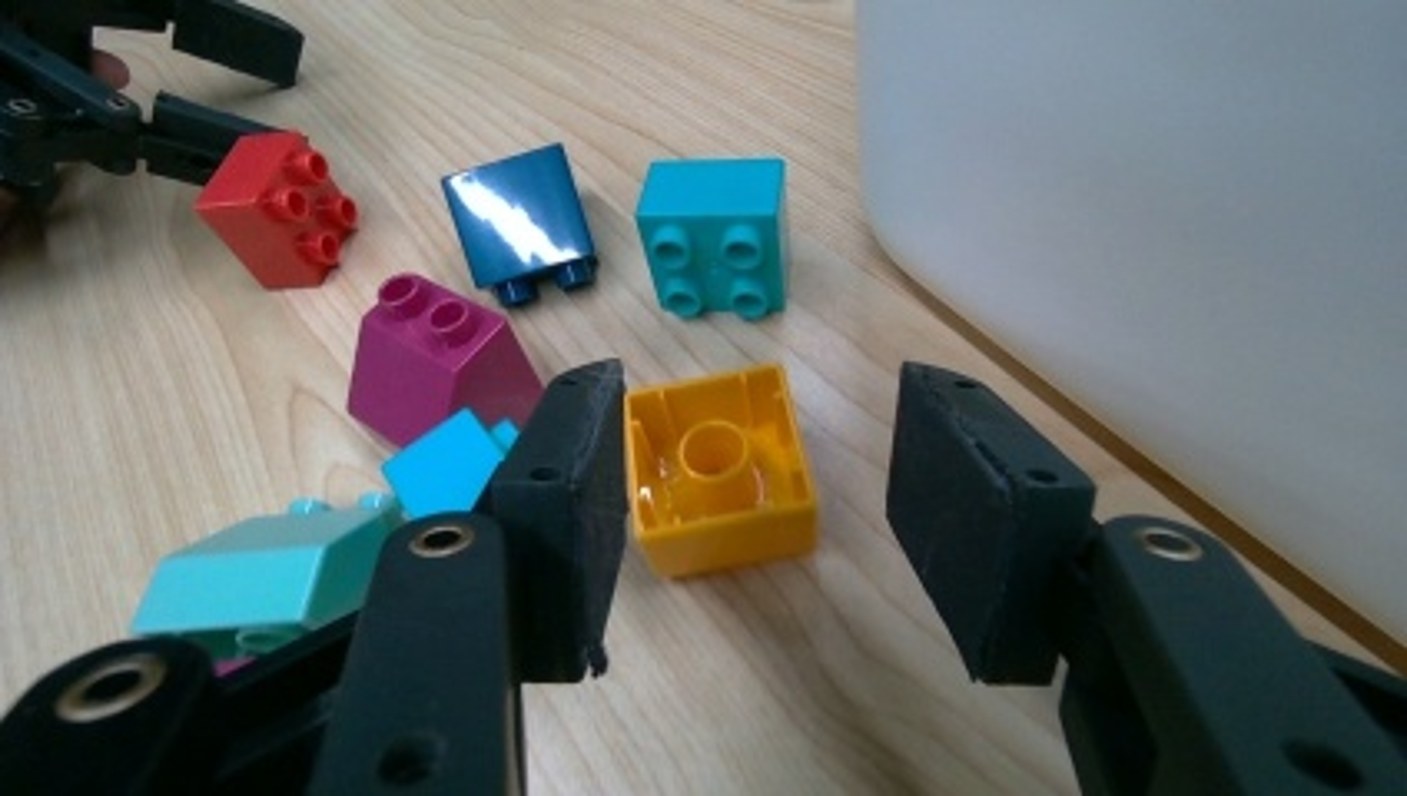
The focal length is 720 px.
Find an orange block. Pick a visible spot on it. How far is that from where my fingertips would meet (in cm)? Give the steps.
Where the fingertips would meet: at (758, 439), depth ~ 11.2 cm
Orange block: at (715, 456), depth ~ 13.8 cm
Ahead = object depth - fingertip depth = 13.8 - 11.2 = 2.6 cm
Right of the fingertips ~ -0.6 cm
Down from the fingertips ~ 0.5 cm
Distance = sqrt(ahead**2 + right**2 + down**2) = sqrt(2.6**2 + (-0.6)**2 + 0.5**2) = 2.7 cm
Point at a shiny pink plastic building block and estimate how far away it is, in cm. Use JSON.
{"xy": [443, 363], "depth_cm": 14.5}
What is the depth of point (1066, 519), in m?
0.07
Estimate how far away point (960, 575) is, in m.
0.08
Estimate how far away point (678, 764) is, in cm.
12.2
